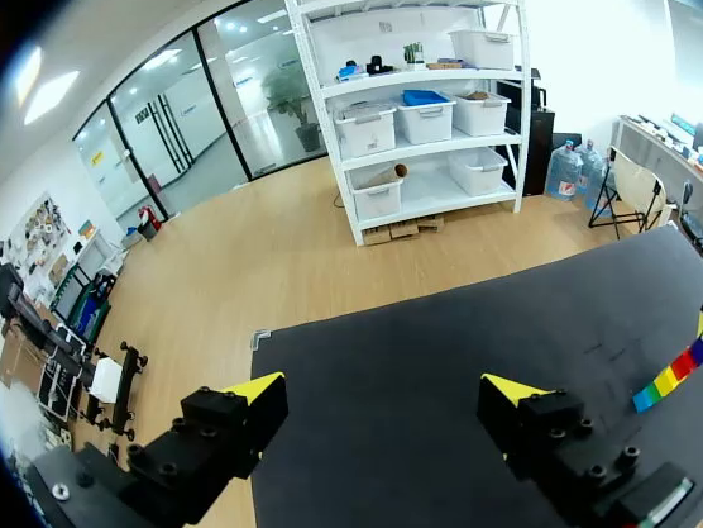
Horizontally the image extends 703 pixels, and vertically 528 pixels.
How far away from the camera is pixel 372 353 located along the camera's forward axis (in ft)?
1.217

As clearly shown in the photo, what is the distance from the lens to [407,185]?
172.5cm

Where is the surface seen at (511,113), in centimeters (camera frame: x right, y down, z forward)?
(95.8, -96.9, 124.4)

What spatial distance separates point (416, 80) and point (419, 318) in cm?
117.9

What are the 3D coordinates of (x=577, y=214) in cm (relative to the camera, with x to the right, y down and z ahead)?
(160.6, -39.5, 138.5)

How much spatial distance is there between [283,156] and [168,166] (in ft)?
5.032

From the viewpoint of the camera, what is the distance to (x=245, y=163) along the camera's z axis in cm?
278.2

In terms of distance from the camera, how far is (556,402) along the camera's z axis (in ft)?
0.188

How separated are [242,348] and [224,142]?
7.836ft

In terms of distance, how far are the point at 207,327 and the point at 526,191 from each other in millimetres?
2387

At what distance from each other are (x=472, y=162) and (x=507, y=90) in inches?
23.29

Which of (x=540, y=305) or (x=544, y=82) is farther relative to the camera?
(x=544, y=82)

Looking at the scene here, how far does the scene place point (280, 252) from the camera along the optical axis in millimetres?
1811

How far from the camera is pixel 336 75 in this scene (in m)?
1.316

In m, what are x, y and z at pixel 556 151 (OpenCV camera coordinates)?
(1.468, -0.871, 1.391)

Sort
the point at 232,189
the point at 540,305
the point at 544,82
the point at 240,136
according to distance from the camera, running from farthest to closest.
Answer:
the point at 232,189
the point at 240,136
the point at 544,82
the point at 540,305

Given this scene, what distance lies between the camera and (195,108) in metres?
2.205

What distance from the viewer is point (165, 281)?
1.945 m

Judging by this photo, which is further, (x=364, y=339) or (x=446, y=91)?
(x=446, y=91)

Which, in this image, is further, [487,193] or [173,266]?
[173,266]

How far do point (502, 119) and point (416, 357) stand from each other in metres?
1.454

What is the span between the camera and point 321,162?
278.3 centimetres

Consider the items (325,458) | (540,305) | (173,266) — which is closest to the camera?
(325,458)
